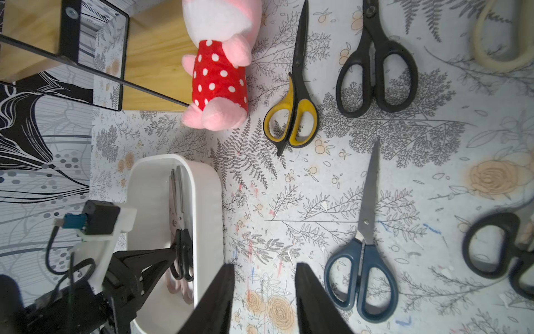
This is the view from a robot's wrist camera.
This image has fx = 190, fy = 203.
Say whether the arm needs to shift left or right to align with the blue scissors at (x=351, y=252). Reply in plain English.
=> It's right for the blue scissors at (x=351, y=252).
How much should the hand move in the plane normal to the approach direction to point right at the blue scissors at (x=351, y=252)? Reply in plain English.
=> Go 9.0 cm to the right and 7.4 cm down.
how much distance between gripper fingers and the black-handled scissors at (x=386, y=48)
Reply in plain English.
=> The gap is 21.9 cm.
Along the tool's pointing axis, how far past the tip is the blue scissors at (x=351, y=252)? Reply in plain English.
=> About 7.6 cm.
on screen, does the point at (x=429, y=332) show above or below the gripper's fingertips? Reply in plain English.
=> The point at (x=429, y=332) appears below the gripper's fingertips in the 2D image.
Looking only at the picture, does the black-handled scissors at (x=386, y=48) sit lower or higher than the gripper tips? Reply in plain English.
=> In the picture, the black-handled scissors at (x=386, y=48) appears higher than the gripper tips.
